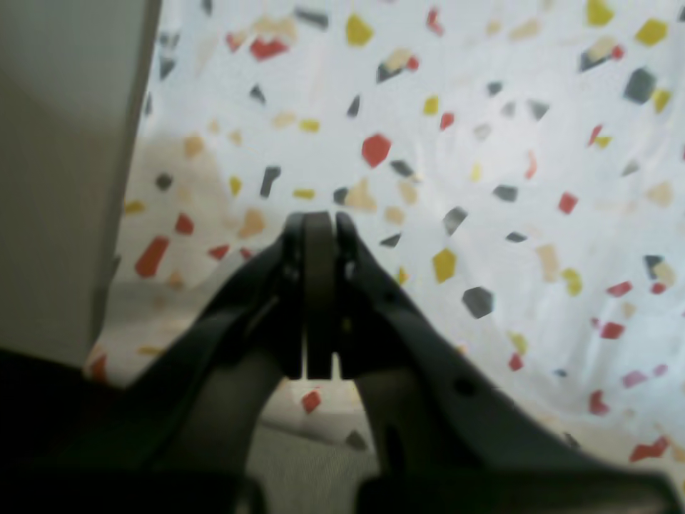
<question>How far is it from the spot at pixel <183, 300> over to the spot at pixel <262, 290>? In centimetres, please.</question>
<answer>10.9cm.</answer>
<question>Please give distance of the spot at pixel <488, 330> from the spot at pixel <208, 126>. In centimetres, please.</question>
<answer>15.8cm.</answer>
<question>I wonder if the spot at pixel <397, 305> is further away from the camera than the spot at pixel <208, 126>. (yes/no)</question>
<answer>No.</answer>
<question>Of the spot at pixel <262, 290> and the spot at pixel <183, 300>, is the latter farther from the camera? (yes/no)</question>
<answer>Yes.</answer>
